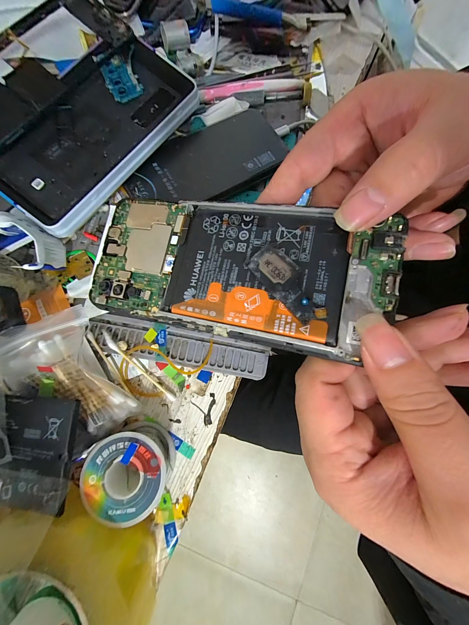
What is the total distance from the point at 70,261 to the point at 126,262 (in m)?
0.106

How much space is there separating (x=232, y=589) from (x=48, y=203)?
119.0 cm

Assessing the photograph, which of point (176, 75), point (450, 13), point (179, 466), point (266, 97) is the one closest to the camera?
point (179, 466)

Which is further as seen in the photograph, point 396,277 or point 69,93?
point 69,93

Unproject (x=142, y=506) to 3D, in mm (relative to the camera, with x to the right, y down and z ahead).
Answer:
(-59, 124, 141)

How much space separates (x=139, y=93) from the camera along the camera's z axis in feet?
0.657

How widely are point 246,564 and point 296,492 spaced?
28.9cm

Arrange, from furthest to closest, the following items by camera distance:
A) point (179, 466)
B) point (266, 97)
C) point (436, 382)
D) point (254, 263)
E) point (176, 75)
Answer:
point (266, 97), point (176, 75), point (179, 466), point (254, 263), point (436, 382)

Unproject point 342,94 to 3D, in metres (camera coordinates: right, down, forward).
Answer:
(0.130, -0.264, 0.267)

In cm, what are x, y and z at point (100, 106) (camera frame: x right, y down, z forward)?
(-12.1, -18.7, 20.0)

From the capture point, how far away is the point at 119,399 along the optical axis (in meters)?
0.165

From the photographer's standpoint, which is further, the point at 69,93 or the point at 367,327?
the point at 69,93

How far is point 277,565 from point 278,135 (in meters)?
1.197

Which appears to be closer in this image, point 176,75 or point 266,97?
point 176,75

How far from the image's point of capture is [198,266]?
11.9cm

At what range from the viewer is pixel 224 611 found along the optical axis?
0.729m

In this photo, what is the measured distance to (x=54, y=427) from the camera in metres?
0.140

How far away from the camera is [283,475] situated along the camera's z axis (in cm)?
82.9

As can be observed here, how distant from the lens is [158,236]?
0.427ft

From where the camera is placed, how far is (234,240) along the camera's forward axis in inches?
4.60

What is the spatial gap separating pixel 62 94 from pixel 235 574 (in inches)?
49.27

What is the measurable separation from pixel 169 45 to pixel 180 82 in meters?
0.065

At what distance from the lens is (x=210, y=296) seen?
0.374 ft
